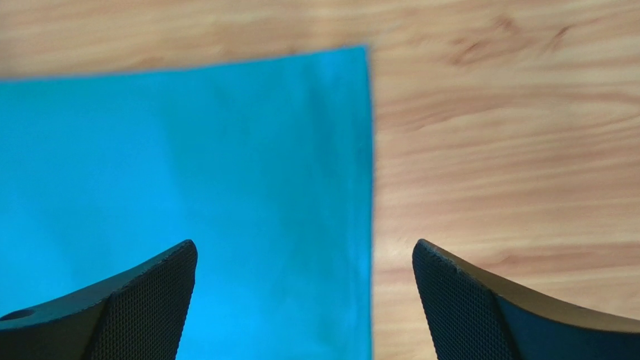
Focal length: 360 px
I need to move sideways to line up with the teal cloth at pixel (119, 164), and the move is 6.2 inches to the left.
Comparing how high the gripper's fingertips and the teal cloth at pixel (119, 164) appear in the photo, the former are lower.
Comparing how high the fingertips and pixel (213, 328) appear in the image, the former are higher.
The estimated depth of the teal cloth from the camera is 11.9 inches.
